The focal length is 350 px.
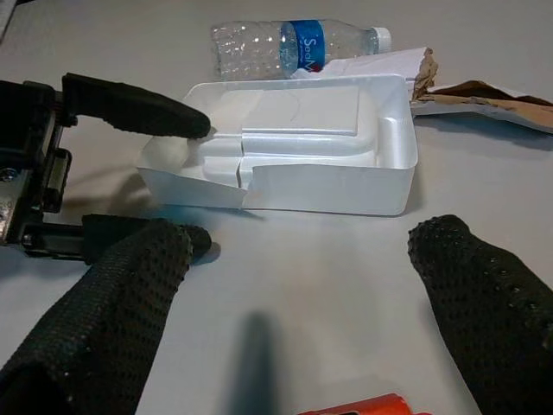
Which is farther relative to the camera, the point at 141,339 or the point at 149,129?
the point at 149,129

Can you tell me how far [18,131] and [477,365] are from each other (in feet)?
0.570

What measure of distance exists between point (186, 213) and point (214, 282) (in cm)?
5.4

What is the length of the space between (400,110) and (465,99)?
36mm

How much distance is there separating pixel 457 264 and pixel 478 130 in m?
0.174

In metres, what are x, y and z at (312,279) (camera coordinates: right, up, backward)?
(0.016, -0.034, -0.156)

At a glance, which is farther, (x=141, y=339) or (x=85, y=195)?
(x=85, y=195)

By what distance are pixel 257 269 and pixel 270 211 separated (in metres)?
0.038

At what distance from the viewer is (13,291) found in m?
0.184

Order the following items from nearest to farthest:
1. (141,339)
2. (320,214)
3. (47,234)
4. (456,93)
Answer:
(141,339) → (47,234) → (320,214) → (456,93)

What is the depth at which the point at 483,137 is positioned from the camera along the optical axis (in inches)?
8.30

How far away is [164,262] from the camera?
0.082 meters

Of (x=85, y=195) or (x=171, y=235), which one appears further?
(x=85, y=195)

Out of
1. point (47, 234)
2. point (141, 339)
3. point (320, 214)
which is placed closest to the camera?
point (141, 339)

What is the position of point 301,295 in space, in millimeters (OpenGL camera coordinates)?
(10, -39, -151)

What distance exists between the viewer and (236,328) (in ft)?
0.475

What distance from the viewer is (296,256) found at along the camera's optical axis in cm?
16.7

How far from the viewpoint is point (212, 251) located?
7.02 inches

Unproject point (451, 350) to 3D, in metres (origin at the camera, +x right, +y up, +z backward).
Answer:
(0.040, -0.034, -0.080)

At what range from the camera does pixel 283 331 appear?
141 millimetres

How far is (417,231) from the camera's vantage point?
95 millimetres

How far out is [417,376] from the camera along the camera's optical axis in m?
0.120

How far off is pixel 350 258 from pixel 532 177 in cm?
10.9
